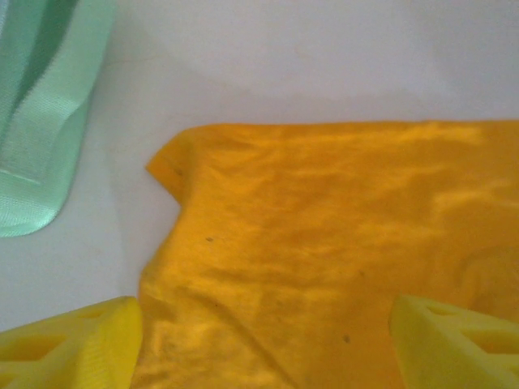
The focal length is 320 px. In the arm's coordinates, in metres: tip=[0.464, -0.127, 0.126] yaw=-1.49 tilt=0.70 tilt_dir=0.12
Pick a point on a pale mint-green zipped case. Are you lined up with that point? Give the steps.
Pale mint-green zipped case: at (40, 122)
Where the gripper would land, going straight down: (271, 293)
Error right in the picture ≈ -0.131 m
Error up in the picture ≈ 0.097 m
Picture right, in the arm's axes = (cos(yaw), sin(yaw)) = (cos(-1.49), sin(-1.49)) = (0.081, -0.997)
Picture up, in the arm's axes = (-sin(yaw), cos(yaw)) = (0.997, 0.081)
Move = error right × picture right + error up × picture up = -0.131 × (0.081, -0.997) + 0.097 × (0.997, 0.081) = (0.086, 0.138) m
Target = tip + move = (0.464, -0.127) + (0.086, 0.138) = (0.550, 0.011) m
Distance to move = √(0.086² + 0.138²) = 0.163 m
Lined up (within 0.02 m)? 0.163 ≥ 0.02, so no
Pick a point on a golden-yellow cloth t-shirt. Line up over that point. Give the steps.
Golden-yellow cloth t-shirt: at (324, 243)
Where the gripper would land, going straight down: (271, 293)
Error right in the picture ≈ 0.033 m
Error up in the picture ≈ 0.029 m
Picture right, in the arm's axes = (cos(yaw), sin(yaw)) = (cos(-1.49), sin(-1.49)) = (0.081, -0.997)
Picture up, in the arm's axes = (-sin(yaw), cos(yaw)) = (0.997, 0.081)
Move = error right × picture right + error up × picture up = 0.033 × (0.081, -0.997) + 0.029 × (0.997, 0.081) = (0.032, -0.031) m
Target = tip + move = (0.464, -0.127) + (0.032, -0.031) = (0.496, -0.158) m
Distance to move = √(0.032² + (-0.031)²) = 0.045 m
Lined up before the move (within 0.02 m)? 0.045 ≥ 0.02, so no
